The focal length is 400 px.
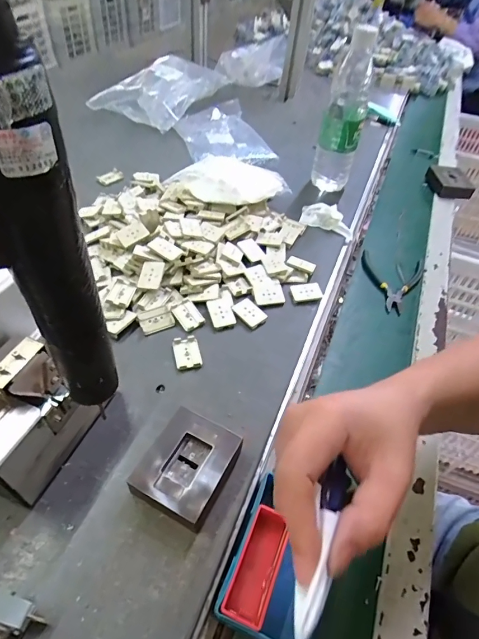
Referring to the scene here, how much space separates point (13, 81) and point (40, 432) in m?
0.246

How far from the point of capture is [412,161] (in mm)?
911

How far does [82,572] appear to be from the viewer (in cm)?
29.5

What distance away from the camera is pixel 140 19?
2.140 meters

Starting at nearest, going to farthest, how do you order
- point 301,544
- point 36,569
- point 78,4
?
point 301,544, point 36,569, point 78,4

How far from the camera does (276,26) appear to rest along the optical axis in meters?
1.218

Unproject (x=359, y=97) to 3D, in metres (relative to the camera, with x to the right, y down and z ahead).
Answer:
(0.176, -0.325, 0.579)

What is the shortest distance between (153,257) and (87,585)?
33.1 centimetres

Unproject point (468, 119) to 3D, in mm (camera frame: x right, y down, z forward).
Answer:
(912, -796, 1574)

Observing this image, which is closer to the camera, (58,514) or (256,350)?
(58,514)

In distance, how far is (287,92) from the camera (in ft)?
2.986

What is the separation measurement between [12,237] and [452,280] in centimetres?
93.1

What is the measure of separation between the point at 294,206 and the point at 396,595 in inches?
19.54

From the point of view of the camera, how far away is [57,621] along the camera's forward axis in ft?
0.901

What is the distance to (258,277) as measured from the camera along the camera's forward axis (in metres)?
0.500

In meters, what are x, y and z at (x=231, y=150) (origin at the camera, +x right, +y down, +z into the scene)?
(-0.014, -0.314, 0.733)

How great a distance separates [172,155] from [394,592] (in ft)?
2.241

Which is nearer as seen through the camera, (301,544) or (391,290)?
(301,544)

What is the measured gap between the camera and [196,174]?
0.569 meters

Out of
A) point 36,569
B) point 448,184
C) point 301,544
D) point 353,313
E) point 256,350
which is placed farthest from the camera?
point 448,184

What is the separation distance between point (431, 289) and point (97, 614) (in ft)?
1.808

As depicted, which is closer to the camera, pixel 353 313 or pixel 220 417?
pixel 220 417

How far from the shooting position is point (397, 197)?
35.43 inches
